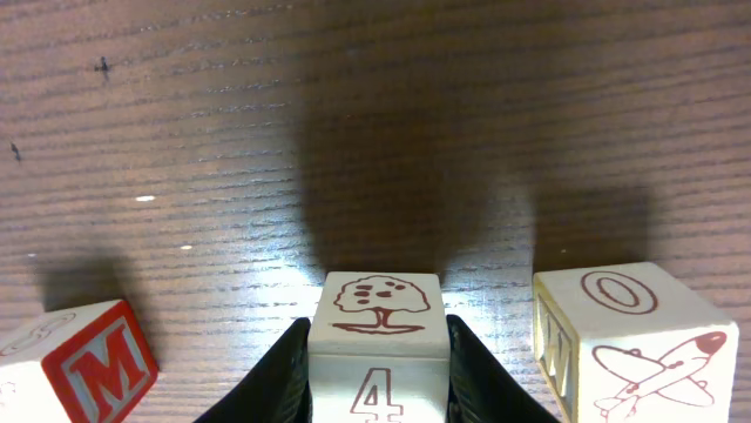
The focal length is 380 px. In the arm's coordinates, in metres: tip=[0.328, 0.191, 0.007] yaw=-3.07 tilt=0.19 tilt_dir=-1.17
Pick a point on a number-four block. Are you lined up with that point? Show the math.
Number-four block: pixel (379, 350)
Where the gripper would land: (371, 349)
Error right in the image ~ 0.002 m
Error up in the image ~ 0.011 m
Image right, in the arm's axes = (cos(yaw), sin(yaw)) = (cos(-3.07), sin(-3.07)) = (-0.997, -0.072)
Image up, in the arm's axes = (-sin(yaw), cos(yaw)) = (0.072, -0.997)
Move = error right * image right + error up * image up = 0.002 * (-0.997, -0.072) + 0.011 * (0.072, -0.997) = (-0.001, -0.011) m
Goal = tip + move = (0.328, 0.191) + (-0.001, -0.011) = (0.327, 0.180) m
Distance to move = sqrt((-0.001)**2 + (-0.011)**2) = 0.011 m
Lined up (within 0.02 m)? 0.011 < 0.02, so yes
